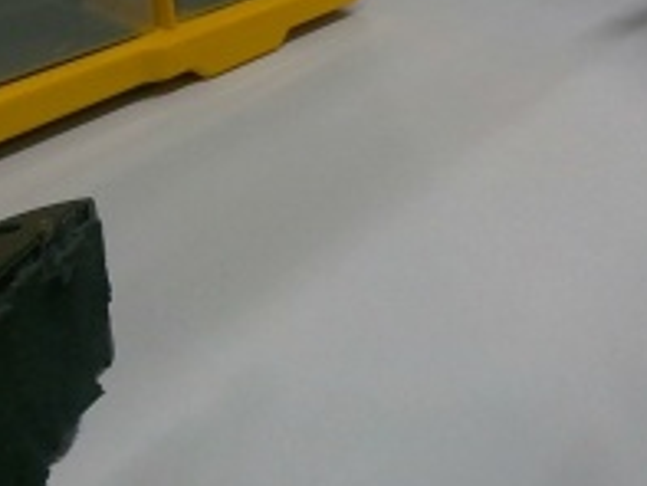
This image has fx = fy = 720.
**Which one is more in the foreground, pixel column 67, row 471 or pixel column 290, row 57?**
Pixel column 67, row 471

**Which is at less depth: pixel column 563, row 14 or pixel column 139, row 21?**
Pixel column 139, row 21

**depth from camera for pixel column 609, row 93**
33.0 cm

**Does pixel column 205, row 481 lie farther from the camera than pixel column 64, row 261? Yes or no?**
Yes

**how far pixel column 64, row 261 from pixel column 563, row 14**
39.9 cm

